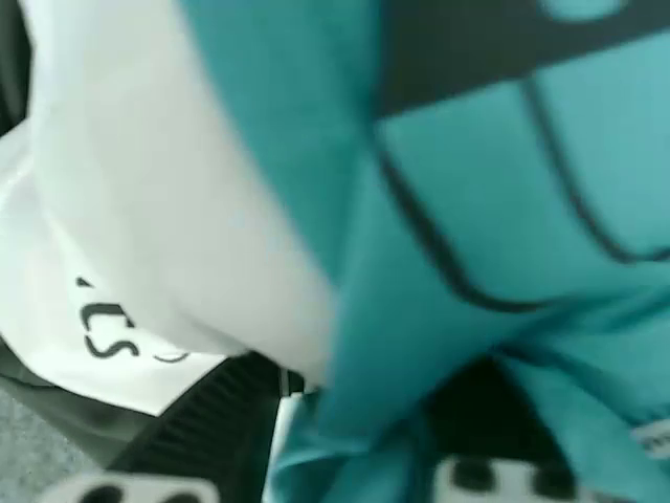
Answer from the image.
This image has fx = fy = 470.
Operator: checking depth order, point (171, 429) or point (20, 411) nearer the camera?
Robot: point (171, 429)
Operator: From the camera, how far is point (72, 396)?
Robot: ~187 mm
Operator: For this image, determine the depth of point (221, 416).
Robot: ~93 mm
